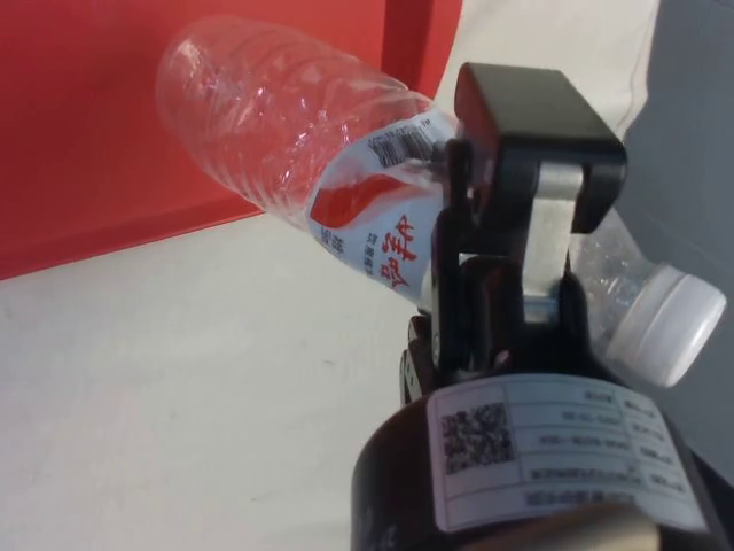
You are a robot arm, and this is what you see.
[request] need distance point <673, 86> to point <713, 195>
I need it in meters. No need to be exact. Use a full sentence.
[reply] The real-world distance between point <673, 86> and point <713, 195> is approximately 0.19 m.
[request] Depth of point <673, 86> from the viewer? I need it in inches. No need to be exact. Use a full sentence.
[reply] Relative to the camera, point <673, 86> sits at a depth of 45 in.
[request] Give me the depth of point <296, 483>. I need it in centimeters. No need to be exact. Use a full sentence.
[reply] From the viewpoint of this photo, point <296, 483> is 66 cm away.
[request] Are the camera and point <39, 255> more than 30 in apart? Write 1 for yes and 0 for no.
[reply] 0
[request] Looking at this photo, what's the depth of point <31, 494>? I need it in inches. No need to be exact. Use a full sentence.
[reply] Seen from the camera, point <31, 494> lies at a depth of 19 in.
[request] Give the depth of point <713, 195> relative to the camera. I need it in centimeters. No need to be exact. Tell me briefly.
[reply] The camera is separated from point <713, 195> by 113 cm.
